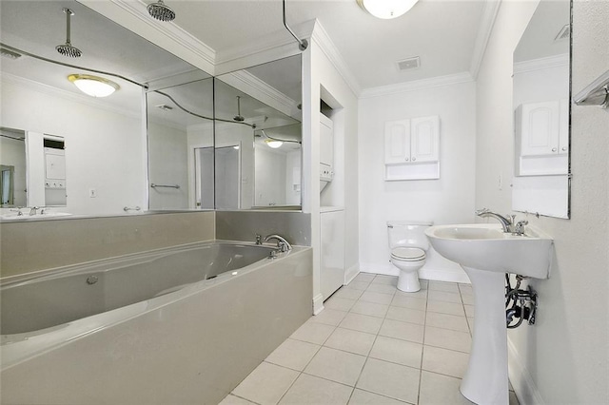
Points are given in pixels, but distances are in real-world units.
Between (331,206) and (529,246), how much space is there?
189 cm

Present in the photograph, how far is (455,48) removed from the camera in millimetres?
2455

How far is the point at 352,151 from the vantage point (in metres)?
3.20

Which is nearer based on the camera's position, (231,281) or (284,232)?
(231,281)

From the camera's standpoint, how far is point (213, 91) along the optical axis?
269cm

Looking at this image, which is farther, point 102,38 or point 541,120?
point 102,38

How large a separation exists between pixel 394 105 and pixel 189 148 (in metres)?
2.46

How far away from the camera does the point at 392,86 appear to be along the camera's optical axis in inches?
126

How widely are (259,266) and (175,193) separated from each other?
1420 millimetres

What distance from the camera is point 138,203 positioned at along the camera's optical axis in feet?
6.86

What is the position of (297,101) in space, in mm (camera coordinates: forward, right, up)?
(2299, -63, 893)

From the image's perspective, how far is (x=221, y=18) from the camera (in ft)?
6.73

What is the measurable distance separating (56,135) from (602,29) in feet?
8.14

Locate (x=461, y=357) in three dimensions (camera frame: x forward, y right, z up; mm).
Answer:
(1577, 946, -941)

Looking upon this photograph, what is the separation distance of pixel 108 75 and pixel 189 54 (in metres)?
0.77

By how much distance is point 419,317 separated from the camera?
2127 mm

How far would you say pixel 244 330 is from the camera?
146cm

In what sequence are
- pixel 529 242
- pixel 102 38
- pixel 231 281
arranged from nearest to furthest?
1. pixel 529 242
2. pixel 231 281
3. pixel 102 38

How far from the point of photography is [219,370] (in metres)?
1.28

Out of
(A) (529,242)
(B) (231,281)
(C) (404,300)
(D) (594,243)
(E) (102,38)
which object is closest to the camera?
(D) (594,243)

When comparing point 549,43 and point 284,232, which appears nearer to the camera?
point 549,43

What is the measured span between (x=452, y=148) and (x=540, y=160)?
2.02m

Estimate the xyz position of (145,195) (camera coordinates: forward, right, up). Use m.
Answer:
(2.18, -1.33, 0.06)
